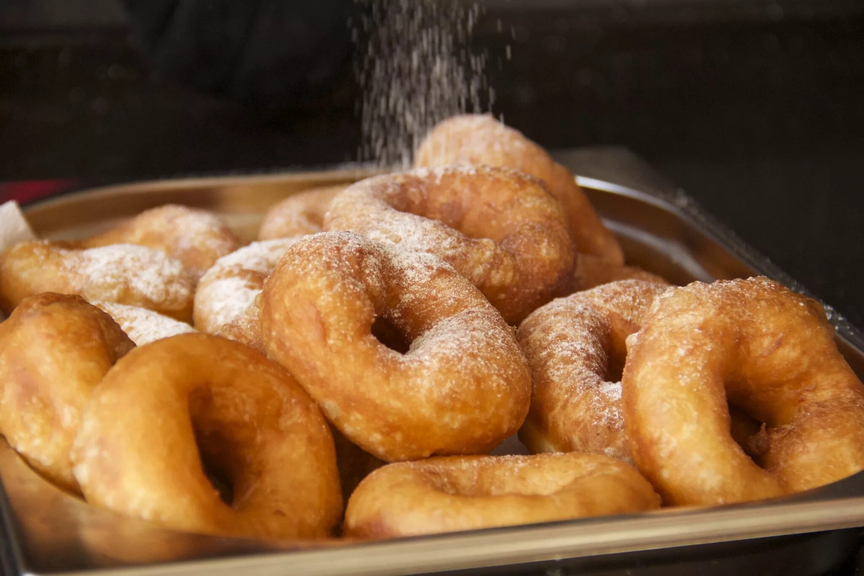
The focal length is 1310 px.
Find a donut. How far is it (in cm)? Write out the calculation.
Pixel: (492, 494)
Edges: (349, 504), (647, 481)
Size in pixels = √((647 - 349)² + (504 - 481)²) = 299 px
Real size ≈ 8.8 cm
Distance = focal length × real size / size in pixels = 1310 × 8.8 / 299 = 38.6 cm
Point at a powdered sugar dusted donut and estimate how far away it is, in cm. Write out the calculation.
Pixel: (378, 377)
Edges: (274, 271), (517, 426)
Size in pixels = √((517 - 274)² + (426 - 271)²) = 288 px
Real size ≈ 9.2 cm
Distance = focal length × real size / size in pixels = 1310 × 9.2 / 288 = 41.8 cm
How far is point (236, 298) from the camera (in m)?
0.486
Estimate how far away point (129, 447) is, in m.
0.375
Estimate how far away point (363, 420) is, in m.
0.410
